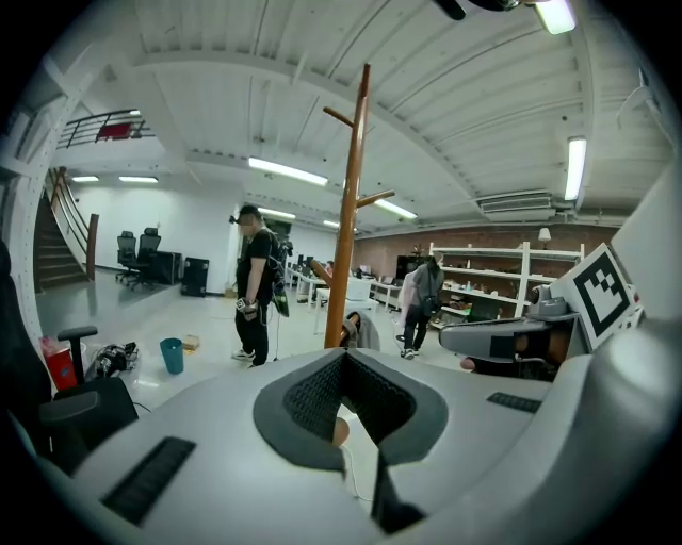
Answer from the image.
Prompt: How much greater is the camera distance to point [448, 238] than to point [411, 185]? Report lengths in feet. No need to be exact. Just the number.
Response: 3

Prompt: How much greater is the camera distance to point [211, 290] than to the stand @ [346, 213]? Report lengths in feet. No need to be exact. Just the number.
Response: 9

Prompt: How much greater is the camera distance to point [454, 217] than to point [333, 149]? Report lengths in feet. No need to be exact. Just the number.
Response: 5

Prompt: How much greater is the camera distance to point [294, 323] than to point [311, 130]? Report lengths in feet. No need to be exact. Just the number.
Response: 4

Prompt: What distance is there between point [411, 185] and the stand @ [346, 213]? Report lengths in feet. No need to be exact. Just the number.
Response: 10

